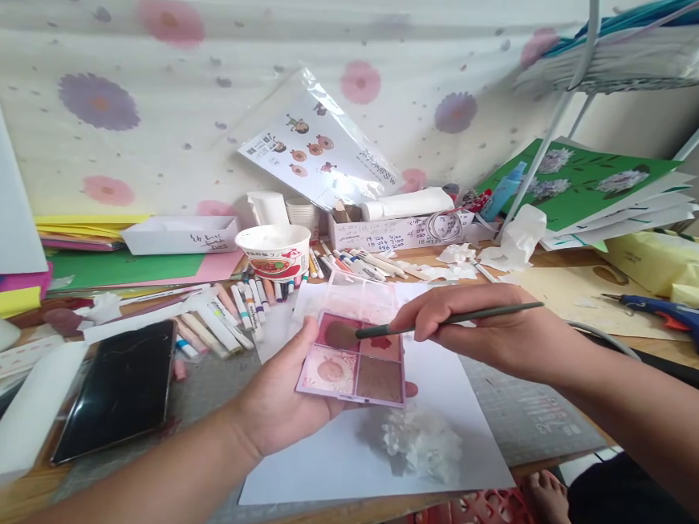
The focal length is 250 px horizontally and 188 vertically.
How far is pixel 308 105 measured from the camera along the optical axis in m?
0.461

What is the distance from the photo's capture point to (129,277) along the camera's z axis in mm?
451

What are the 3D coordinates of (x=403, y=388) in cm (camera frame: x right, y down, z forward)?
(4.6, 14.4, 21.2)

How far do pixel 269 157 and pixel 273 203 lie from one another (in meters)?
0.113

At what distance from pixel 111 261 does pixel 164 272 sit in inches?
4.38

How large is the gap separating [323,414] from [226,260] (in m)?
0.395

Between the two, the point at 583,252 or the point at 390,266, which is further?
the point at 583,252

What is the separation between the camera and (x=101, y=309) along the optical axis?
0.382m

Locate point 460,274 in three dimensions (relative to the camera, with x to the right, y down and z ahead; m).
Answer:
(0.212, 0.030, 0.465)

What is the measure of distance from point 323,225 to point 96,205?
44.5 centimetres

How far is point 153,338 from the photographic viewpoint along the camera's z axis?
0.325 m

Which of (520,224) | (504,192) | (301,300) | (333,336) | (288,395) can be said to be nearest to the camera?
(288,395)

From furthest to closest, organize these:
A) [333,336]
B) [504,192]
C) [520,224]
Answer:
[504,192] → [520,224] → [333,336]

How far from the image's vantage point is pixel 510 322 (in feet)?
0.445

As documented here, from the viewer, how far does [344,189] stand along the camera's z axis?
1.851 ft

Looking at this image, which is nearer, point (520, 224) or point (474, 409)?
point (474, 409)

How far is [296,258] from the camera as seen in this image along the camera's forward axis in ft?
1.378

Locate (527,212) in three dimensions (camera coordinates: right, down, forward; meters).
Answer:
(0.337, -0.126, 0.451)

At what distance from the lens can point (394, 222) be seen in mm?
513

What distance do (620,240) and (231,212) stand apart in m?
0.816

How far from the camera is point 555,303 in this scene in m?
0.387

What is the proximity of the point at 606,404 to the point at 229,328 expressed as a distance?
37.0 centimetres

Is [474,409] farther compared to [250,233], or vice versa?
[250,233]
